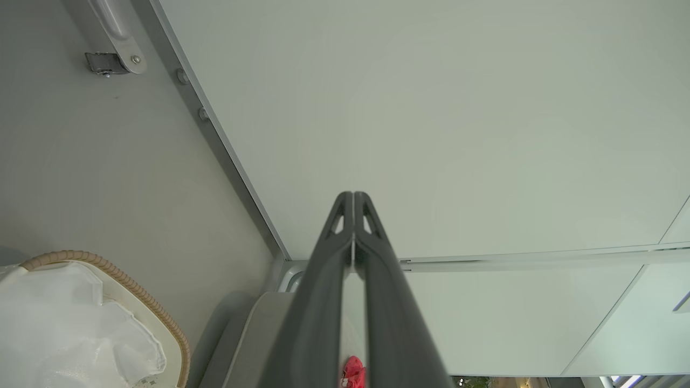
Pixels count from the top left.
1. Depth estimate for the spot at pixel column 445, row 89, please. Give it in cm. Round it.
Looks like 52 centimetres.
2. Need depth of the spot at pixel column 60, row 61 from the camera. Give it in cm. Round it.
Roughly 38 centimetres from the viewpoint.
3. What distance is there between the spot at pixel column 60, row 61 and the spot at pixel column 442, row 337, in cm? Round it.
145 centimetres
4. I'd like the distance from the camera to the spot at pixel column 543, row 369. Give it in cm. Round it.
Its depth is about 125 centimetres.
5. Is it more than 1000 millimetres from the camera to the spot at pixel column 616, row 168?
no
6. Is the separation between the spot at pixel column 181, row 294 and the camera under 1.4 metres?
yes
